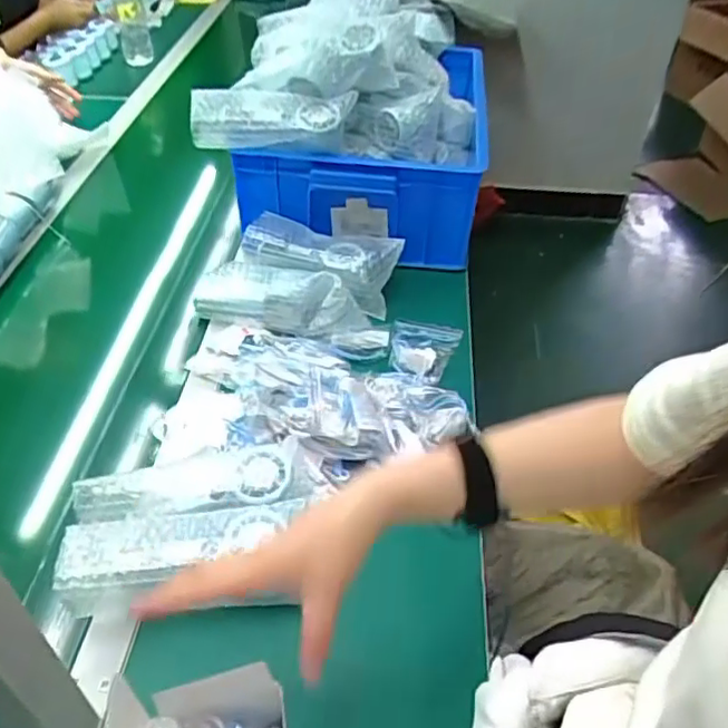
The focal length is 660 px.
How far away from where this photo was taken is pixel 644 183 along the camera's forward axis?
2421mm

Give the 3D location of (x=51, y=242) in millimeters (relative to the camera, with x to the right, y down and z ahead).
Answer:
(-477, -186, 1013)

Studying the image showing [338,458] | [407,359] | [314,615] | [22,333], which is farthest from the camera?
[22,333]

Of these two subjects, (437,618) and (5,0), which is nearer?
(437,618)

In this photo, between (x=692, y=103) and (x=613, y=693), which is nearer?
(x=613, y=693)

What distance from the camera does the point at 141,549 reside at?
54.3 centimetres

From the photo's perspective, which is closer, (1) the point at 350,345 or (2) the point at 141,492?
(2) the point at 141,492

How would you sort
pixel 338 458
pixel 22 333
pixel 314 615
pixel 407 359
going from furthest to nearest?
pixel 22 333
pixel 407 359
pixel 338 458
pixel 314 615

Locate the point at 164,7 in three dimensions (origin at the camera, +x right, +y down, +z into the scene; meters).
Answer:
(-0.517, -0.924, 1.720)

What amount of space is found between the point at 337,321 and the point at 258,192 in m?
0.236

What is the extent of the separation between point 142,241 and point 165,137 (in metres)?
0.515

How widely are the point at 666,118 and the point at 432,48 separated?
1.596 meters

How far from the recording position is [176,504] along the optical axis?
1.885 ft

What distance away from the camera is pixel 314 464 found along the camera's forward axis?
0.679 meters

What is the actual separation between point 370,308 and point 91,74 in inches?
37.12

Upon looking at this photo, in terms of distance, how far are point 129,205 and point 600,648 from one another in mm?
1023

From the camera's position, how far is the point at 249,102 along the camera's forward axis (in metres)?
0.830

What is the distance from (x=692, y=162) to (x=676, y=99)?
273 mm

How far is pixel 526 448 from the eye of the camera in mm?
436

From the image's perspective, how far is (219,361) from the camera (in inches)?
31.24

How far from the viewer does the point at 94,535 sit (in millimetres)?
548

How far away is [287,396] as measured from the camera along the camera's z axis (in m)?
0.710

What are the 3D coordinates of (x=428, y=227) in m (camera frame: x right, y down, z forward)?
(0.092, -0.194, 0.948)
